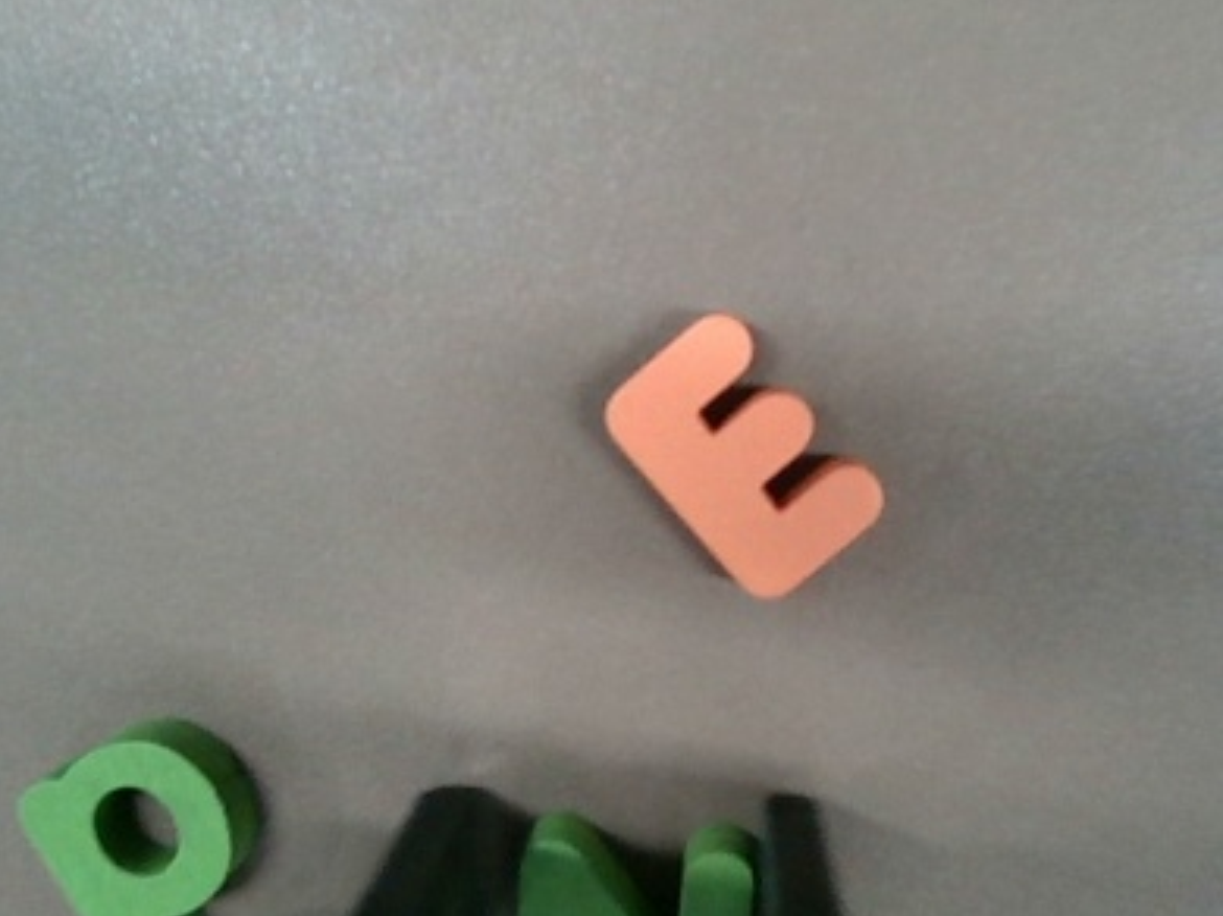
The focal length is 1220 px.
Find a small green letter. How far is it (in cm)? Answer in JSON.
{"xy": [136, 889], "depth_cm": 15.1}
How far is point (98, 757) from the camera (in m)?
0.149
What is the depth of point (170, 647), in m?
0.155
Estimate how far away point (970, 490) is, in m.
0.151
